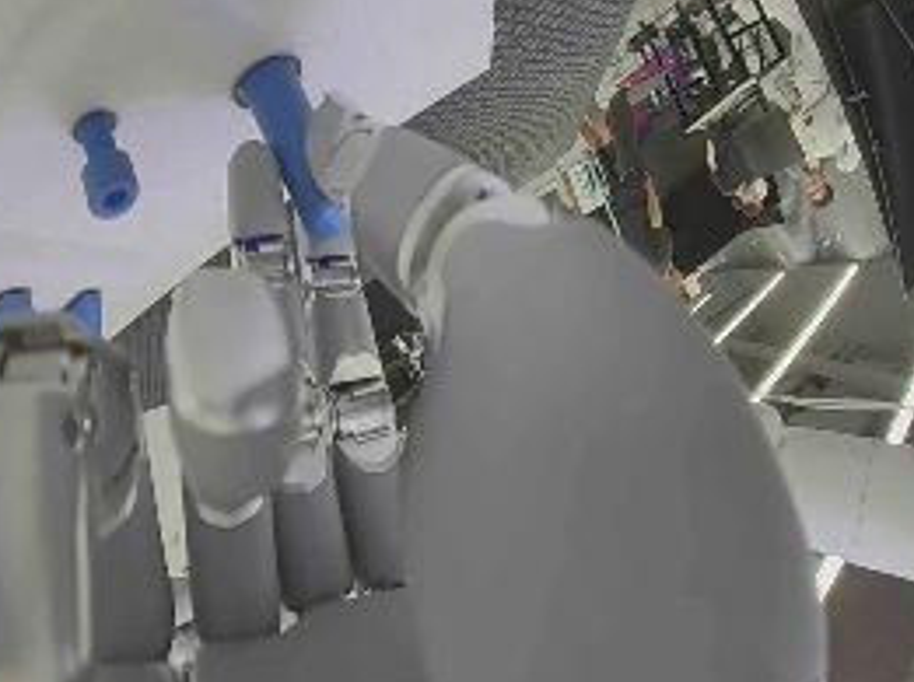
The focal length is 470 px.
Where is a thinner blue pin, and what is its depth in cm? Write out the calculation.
Location: (110, 183)
Opposite edges: (87, 117), (119, 214)
Span in pixels = sqrt((119 - 87)^2 + (214 - 117)^2) = 102 px
Physical span ≈ 2.2 cm
Depth = focal length * physical span / span in pixels = 470 * 2.2 / 102 = 10.1 cm
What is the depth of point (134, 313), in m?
0.23
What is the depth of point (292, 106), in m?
0.12
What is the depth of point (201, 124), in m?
0.13
